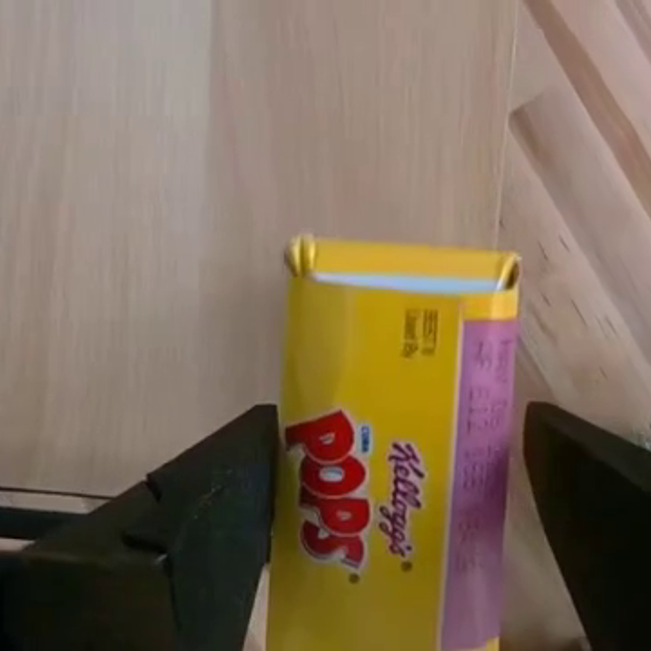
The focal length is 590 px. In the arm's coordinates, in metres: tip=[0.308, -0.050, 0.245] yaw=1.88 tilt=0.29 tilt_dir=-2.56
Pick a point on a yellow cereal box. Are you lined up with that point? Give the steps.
Yellow cereal box: pixel (400, 324)
Where the gripper would land: (409, 426)
Gap right in the image ≈ -0.002 m
Gap up in the image ≈ 0.021 m
Image right, in the arm's axes = (cos(yaw), sin(yaw)) = (cos(1.88), sin(1.88)) = (-0.304, 0.953)
Image up, in the arm's axes = (-sin(yaw), cos(yaw)) = (-0.953, -0.304)
Move = gap right × image right + gap up × image up = -0.002 × (-0.304, 0.953) + 0.021 × (-0.953, -0.304) = (-0.019, -0.008) m
Target = tip + move = (0.308, -0.050) + (-0.019, -0.008) = (0.289, -0.058) m
Length of the move = √((-0.019)² + (-0.008)²) = 0.021 m
Lined up (within 0.02 m)? 0.021 ≥ 0.02, so no
